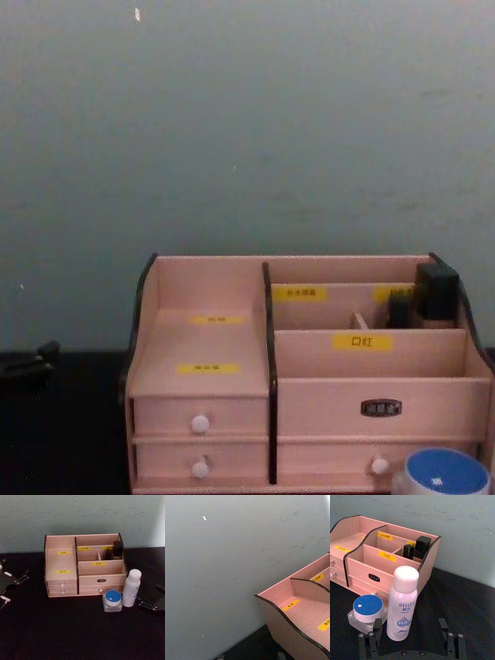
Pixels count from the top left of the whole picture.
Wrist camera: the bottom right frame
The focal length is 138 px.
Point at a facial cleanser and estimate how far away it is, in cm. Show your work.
Pixel: (402, 604)
Edge pixels: (389, 600), (415, 606)
Size in the image = √((415 - 389)² + (606 - 600)²) = 27 px
True size ≈ 4.1 cm
Distance = focal length × true size / size in the image = 138 × 4.1 / 27 = 21.0 cm
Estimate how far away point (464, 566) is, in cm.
46.9
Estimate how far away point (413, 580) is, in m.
0.184
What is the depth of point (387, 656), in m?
0.101
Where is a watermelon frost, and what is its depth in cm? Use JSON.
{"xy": [368, 611], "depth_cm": 24.2}
